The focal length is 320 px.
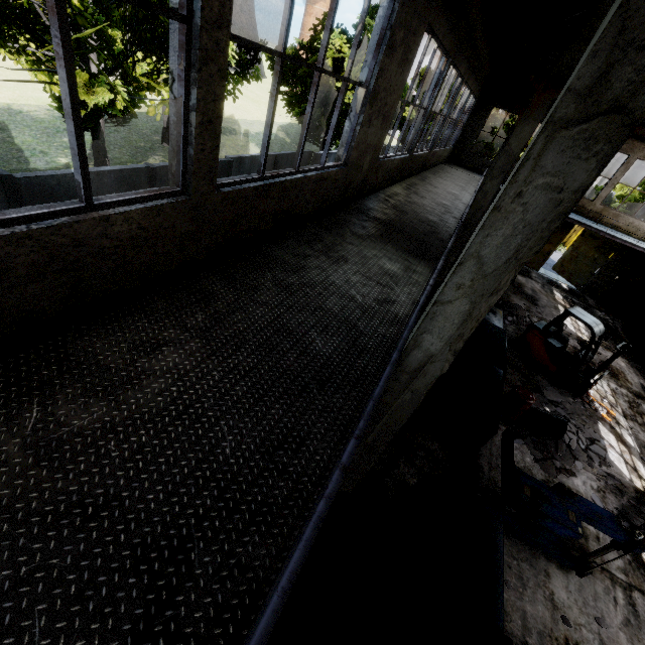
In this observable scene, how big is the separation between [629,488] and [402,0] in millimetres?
12673

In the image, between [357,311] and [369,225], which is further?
[369,225]

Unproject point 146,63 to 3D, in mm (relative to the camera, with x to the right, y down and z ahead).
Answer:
(-6301, -9262, 11555)

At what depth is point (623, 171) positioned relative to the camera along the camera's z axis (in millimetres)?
18109

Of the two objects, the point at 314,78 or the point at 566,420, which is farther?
the point at 566,420

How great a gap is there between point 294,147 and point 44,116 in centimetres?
1970

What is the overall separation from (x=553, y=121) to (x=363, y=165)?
18.3 ft

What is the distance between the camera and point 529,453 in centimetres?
887

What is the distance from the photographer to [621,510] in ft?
27.1

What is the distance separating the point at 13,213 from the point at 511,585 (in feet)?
29.2

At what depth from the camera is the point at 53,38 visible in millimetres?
1850

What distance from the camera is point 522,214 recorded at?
7.84ft

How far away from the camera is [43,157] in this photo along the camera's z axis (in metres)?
14.7

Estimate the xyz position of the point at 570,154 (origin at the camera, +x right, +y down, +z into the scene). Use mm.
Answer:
(1638, -1107, 2127)

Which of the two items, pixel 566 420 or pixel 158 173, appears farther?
pixel 566 420

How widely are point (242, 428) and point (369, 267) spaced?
362 centimetres

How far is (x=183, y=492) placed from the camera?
2027mm

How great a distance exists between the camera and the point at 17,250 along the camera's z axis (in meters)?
2.10

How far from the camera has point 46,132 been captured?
55.8 feet

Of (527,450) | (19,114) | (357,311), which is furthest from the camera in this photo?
(19,114)

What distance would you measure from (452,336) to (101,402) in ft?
9.67

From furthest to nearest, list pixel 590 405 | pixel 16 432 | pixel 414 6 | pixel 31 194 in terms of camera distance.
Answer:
pixel 590 405, pixel 31 194, pixel 414 6, pixel 16 432

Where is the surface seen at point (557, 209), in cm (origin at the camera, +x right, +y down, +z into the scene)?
(167, -80, 229)
